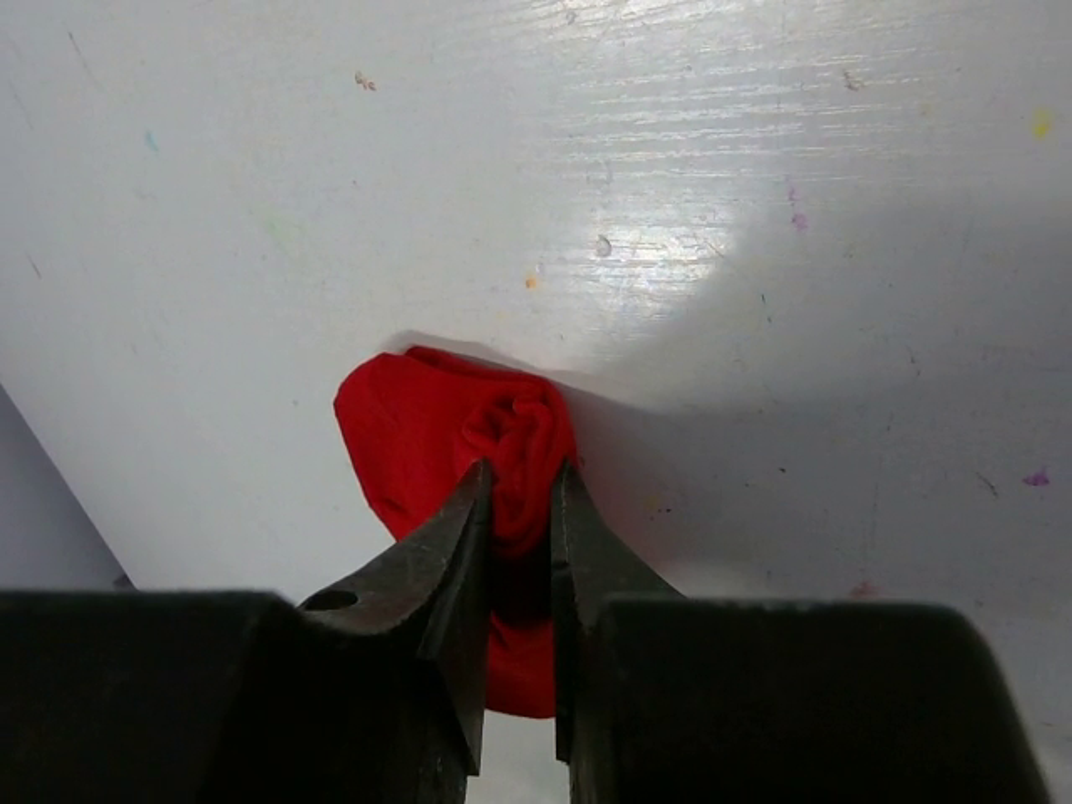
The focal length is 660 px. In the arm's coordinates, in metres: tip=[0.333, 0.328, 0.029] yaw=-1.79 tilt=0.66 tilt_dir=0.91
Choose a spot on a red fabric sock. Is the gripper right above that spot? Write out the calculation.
Red fabric sock: at (422, 411)
Going straight down, the gripper lands at: (567, 442)
Offset right in the picture ≈ -0.034 m
Offset up in the picture ≈ 0.005 m
Picture right, in the arm's axes = (cos(yaw), sin(yaw)) = (cos(-1.79), sin(-1.79)) = (-0.217, -0.976)
Picture up, in the arm's axes = (-sin(yaw), cos(yaw)) = (0.976, -0.217)
Move = offset right × picture right + offset up × picture up = -0.034 × (-0.217, -0.976) + 0.005 × (0.976, -0.217) = (0.012, 0.032) m
New position = tip + move = (0.333, 0.328) + (0.012, 0.032) = (0.345, 0.360) m
Length of the move = √(0.012² + 0.032²) = 0.034 m
Lined up (within 0.02 m)? 0.034 ≥ 0.02, so no
